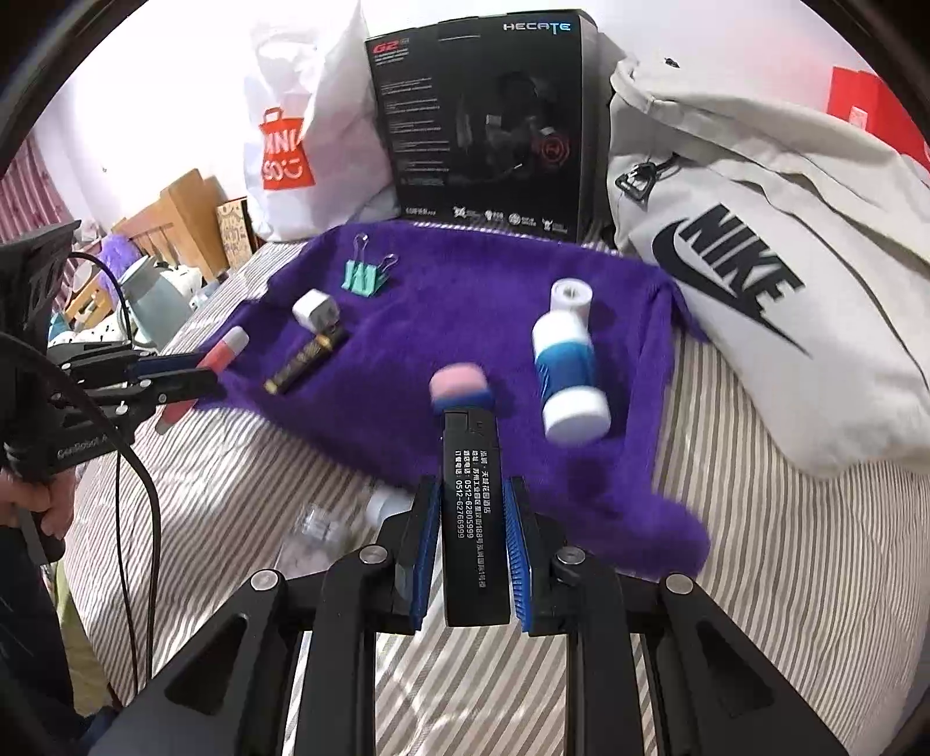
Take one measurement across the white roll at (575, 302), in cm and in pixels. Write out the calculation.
Real size ≈ 2.7 cm
Opposite edges: (550, 298), (591, 305)
Apparent size = √((591 - 550)² + (305 - 298)²) = 42 px
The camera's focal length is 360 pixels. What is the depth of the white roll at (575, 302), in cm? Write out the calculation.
Distance = focal length × real size / apparent size = 360 × 2.7 / 42 = 23.1 cm
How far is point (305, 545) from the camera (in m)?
0.160
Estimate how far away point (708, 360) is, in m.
0.226
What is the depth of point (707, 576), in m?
0.144
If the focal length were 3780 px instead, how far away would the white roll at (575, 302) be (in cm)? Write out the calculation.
Distance = focal length × real size / apparent size = 3780 × 2.7 / 42 = 243.0 cm
